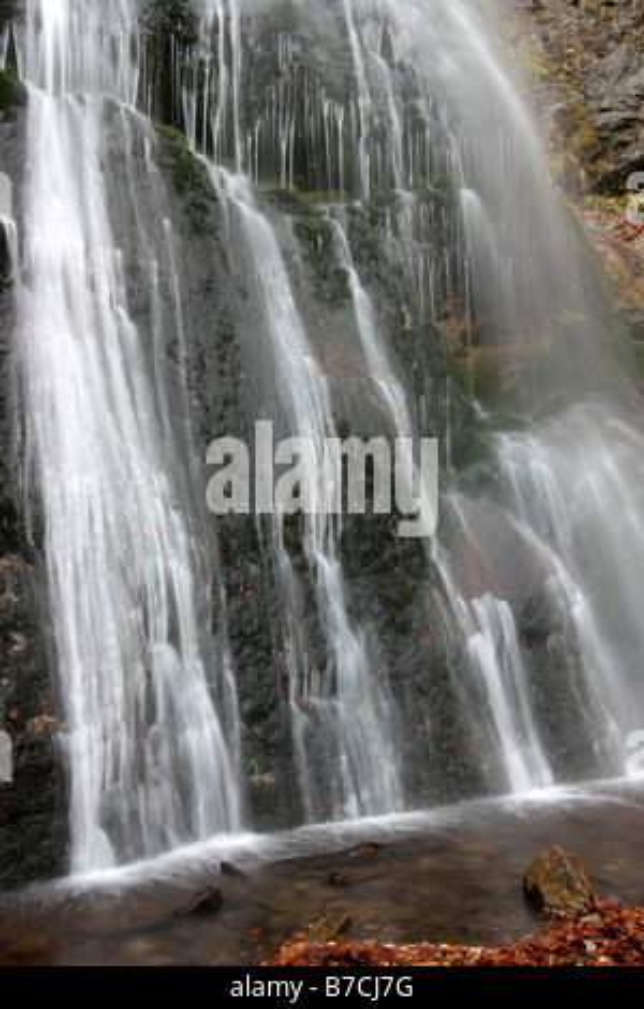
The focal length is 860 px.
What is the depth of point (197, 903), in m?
5.164
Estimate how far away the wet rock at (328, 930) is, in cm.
467.6
